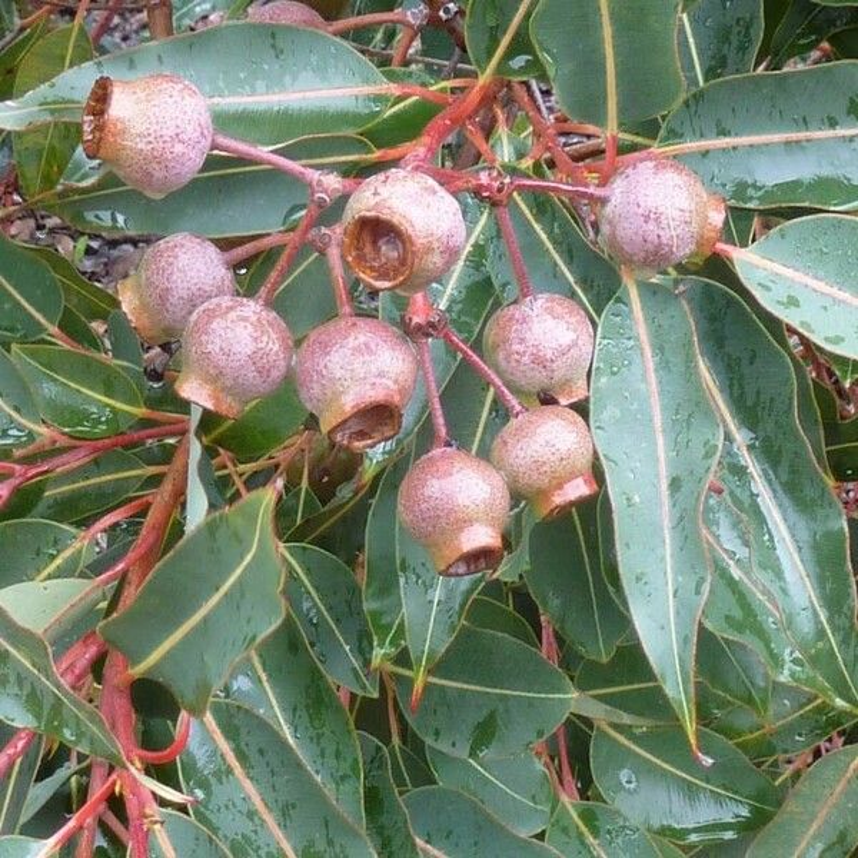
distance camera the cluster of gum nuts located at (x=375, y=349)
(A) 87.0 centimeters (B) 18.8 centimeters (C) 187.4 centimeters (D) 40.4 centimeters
D
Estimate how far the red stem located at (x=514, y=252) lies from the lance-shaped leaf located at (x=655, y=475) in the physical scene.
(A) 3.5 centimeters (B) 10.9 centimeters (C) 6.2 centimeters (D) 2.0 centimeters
C
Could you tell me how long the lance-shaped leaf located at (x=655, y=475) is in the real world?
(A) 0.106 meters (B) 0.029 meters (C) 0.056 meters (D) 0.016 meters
A
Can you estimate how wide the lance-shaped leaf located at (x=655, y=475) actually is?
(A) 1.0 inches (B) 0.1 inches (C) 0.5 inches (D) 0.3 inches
A
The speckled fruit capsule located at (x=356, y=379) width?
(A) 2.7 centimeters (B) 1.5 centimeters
A
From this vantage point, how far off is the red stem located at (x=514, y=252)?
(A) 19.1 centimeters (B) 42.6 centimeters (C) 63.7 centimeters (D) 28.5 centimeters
B
